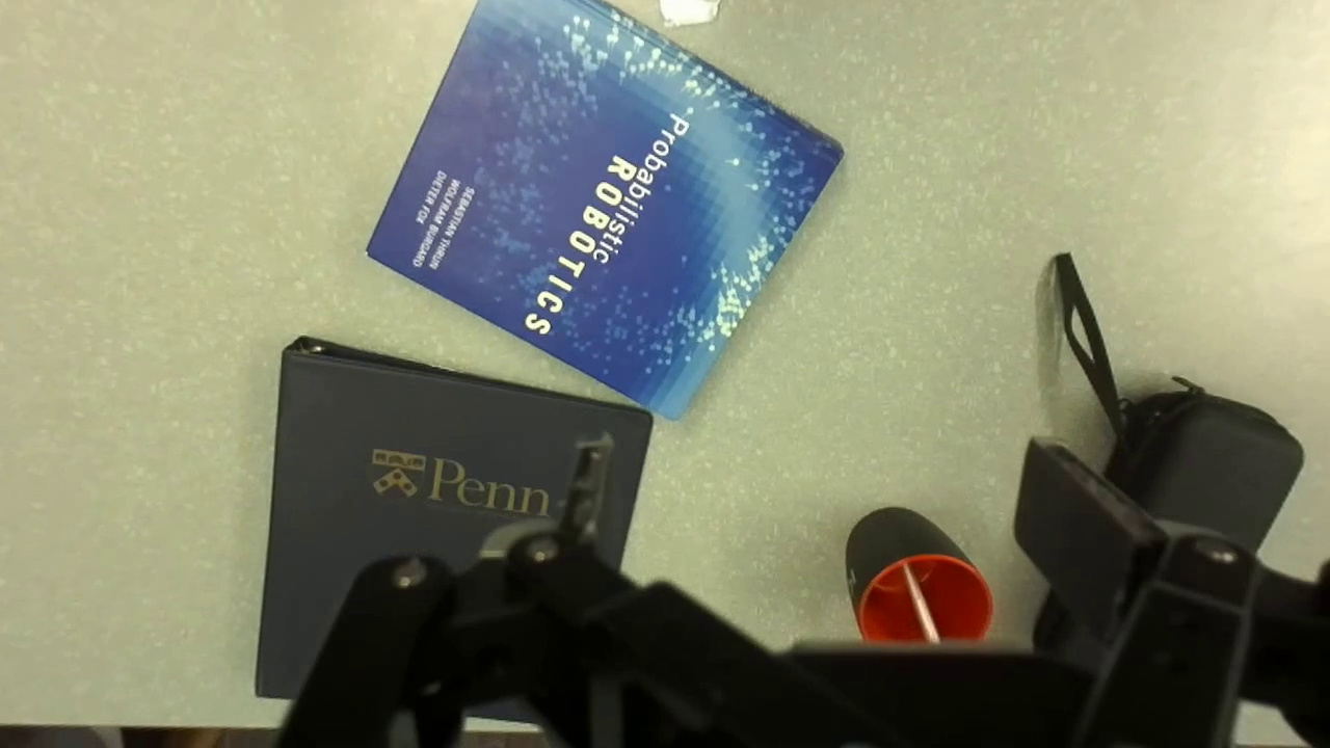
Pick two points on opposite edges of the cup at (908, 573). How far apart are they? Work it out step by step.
Real size ~ 8.8 cm
Edges: (847, 576), (978, 571)
Size in pixels = sqrt((978 - 847)**2 + (576 - 571)**2) = 131 px
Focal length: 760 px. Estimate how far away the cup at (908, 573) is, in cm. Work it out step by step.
Distance from the camera = focal length * real size / size in pixels = 760 * 8.8 / 131 = 51.1 cm
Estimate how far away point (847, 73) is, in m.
0.49
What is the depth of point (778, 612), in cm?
61.2
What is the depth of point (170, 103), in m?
0.51
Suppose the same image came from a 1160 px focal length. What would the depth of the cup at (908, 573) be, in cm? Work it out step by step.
Distance from the camera = focal length * real size / size in pixels = 1160 * 8.8 / 131 = 77.9 cm
